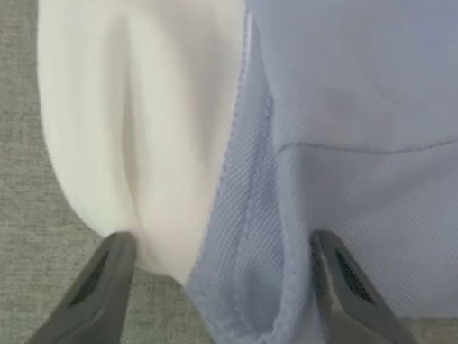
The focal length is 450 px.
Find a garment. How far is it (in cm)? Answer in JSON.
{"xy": [140, 3], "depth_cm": 12.5}
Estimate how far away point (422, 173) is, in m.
0.123
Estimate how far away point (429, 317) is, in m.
0.120
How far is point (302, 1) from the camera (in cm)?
13.0
